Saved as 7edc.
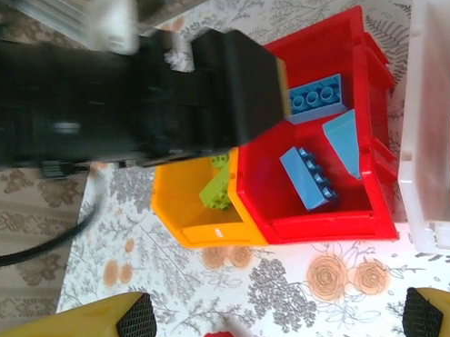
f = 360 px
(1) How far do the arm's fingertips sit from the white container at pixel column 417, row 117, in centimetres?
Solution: 17.8 centimetres
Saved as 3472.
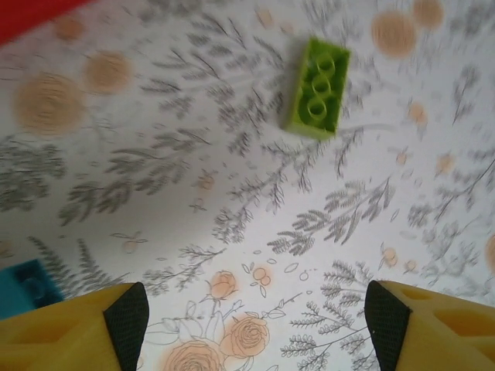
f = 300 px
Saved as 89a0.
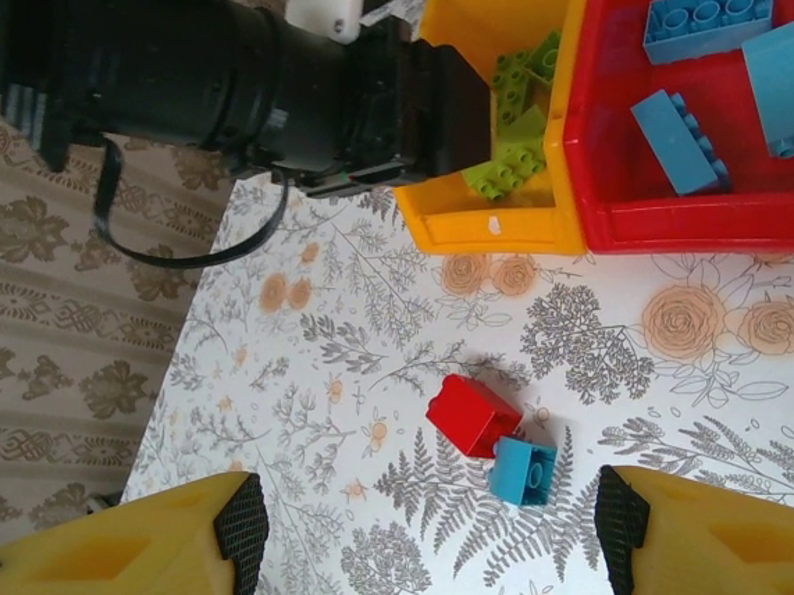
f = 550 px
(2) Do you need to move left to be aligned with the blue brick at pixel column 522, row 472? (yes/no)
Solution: No
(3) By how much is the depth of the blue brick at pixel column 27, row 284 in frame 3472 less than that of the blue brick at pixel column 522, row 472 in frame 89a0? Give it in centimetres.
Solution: 11.5 centimetres
